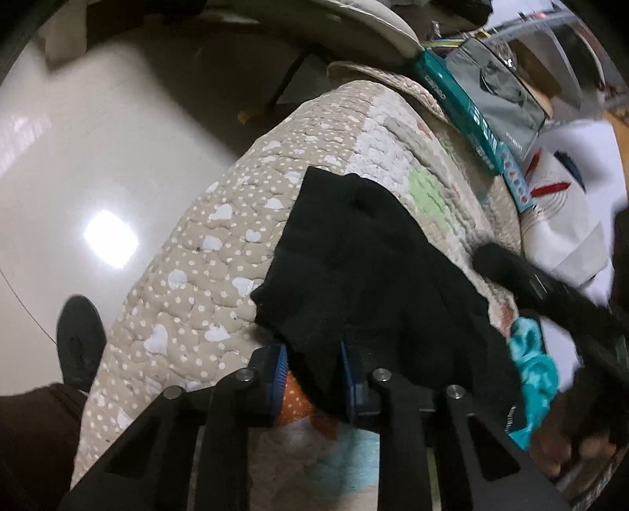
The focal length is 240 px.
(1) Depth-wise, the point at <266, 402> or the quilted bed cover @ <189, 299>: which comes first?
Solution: The point at <266, 402>.
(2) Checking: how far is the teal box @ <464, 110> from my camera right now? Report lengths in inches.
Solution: 13.7 inches.
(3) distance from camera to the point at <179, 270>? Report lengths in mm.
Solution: 124 millimetres.
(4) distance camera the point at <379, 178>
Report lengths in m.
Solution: 0.204 metres.
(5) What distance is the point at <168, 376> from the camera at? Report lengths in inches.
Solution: 3.8 inches.
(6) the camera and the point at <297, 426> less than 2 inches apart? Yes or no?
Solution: No.
